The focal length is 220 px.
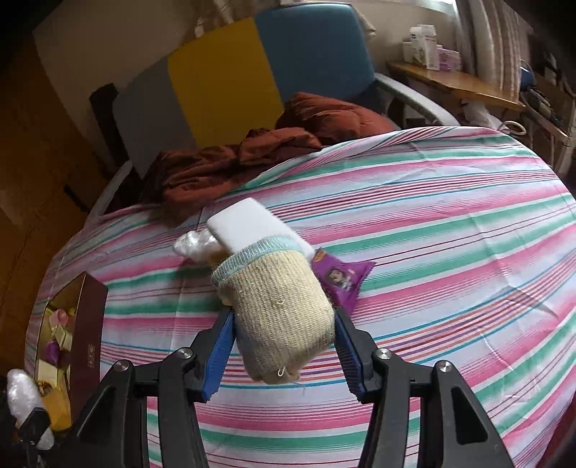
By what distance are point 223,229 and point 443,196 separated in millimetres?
267

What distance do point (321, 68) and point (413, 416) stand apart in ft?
2.96

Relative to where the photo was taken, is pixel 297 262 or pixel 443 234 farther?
pixel 443 234

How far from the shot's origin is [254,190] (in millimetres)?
316

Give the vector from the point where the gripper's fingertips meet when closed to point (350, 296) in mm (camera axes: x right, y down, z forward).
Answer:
(54, 0, 43)

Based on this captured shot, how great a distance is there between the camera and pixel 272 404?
152 millimetres

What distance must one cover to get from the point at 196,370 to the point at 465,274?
9.33 inches

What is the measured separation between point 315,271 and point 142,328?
0.22m

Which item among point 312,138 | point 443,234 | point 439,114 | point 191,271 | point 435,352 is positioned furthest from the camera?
point 439,114

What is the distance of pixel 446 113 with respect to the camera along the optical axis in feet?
1.17

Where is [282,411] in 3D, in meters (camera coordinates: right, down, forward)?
(0.000, 0.130, 0.147)

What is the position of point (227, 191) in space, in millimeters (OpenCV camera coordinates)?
(-79, -87, 305)

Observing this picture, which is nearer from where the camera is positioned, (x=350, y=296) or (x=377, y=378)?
(x=377, y=378)

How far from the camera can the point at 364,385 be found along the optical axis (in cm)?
6.3

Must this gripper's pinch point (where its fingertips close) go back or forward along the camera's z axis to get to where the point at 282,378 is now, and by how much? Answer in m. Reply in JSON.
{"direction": "back", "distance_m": 0.030}

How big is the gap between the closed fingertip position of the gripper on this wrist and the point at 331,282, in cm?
6.0

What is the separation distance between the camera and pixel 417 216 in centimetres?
21.9

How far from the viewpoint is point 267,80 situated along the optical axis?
61.3 centimetres

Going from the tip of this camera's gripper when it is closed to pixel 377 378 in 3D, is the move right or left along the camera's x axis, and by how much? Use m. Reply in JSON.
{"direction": "right", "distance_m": 0.033}

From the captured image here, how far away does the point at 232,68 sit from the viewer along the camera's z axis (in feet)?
1.90

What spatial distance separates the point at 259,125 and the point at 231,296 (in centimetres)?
80.4

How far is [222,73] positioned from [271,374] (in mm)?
891

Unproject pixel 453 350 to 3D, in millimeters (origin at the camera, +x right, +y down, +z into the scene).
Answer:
(146, 84, 133)

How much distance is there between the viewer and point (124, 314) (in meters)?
0.25

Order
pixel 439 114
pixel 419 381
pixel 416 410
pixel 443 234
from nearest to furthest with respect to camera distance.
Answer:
1. pixel 419 381
2. pixel 416 410
3. pixel 443 234
4. pixel 439 114

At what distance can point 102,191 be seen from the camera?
1049 mm

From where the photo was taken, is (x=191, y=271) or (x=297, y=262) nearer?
(x=297, y=262)
